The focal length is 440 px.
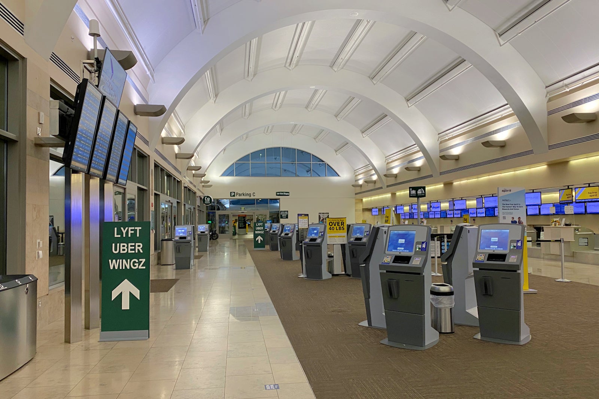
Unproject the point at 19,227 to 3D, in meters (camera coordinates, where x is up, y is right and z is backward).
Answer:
(-0.31, -3.07, -4.83)

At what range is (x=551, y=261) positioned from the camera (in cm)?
1359

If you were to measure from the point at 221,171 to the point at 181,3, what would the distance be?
23246 millimetres

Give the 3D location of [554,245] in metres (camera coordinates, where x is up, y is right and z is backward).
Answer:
(-1.43, 7.88, -13.63)

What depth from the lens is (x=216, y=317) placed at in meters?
6.18

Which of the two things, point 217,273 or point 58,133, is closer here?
point 58,133

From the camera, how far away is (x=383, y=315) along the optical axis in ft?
18.1

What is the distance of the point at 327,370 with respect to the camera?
3.98 m

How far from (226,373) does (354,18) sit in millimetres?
11739

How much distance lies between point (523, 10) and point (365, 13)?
4074 mm

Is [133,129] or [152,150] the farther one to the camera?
[152,150]

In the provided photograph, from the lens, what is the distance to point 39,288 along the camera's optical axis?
207 inches

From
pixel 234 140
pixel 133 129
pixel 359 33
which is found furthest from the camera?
pixel 234 140

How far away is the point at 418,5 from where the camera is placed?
12.2 m

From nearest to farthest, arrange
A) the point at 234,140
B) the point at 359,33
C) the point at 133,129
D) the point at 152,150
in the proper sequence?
the point at 133,129 → the point at 152,150 → the point at 359,33 → the point at 234,140

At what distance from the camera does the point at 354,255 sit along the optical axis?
10.1 meters

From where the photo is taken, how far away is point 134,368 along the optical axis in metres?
4.08

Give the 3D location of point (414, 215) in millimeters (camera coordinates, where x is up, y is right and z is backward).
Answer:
(-863, 6247, -23906)

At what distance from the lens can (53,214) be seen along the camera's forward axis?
608cm

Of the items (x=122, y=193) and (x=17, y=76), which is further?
(x=122, y=193)

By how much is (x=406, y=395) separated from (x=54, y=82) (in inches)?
219

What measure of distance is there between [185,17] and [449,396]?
9.87 meters

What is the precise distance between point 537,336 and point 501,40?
34.8 ft
